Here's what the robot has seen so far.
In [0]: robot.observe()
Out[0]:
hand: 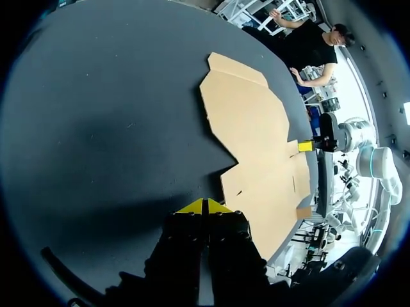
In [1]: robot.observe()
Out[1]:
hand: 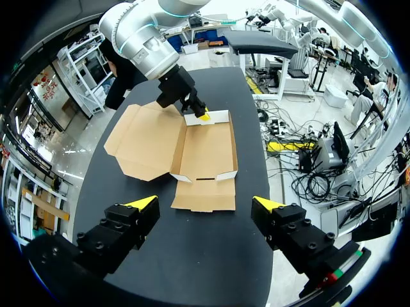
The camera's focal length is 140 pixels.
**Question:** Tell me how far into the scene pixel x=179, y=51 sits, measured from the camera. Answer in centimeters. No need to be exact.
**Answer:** Approx. 346 centimeters.

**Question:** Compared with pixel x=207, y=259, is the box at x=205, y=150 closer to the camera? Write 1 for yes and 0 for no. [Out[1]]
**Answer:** 0

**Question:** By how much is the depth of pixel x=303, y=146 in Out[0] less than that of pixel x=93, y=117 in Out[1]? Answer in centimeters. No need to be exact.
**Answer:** 207 centimeters.

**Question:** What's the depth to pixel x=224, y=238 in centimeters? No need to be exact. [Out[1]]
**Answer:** Approx. 24 centimeters.

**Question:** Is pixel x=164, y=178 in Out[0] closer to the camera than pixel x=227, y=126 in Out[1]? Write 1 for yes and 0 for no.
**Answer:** 1

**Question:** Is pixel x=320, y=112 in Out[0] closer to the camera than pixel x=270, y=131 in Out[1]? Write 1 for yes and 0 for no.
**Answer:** 0

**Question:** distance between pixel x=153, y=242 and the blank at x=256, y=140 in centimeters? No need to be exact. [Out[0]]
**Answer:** Approx. 19 centimeters.

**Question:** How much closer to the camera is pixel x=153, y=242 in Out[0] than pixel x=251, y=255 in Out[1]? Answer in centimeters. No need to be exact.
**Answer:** 11 centimeters.

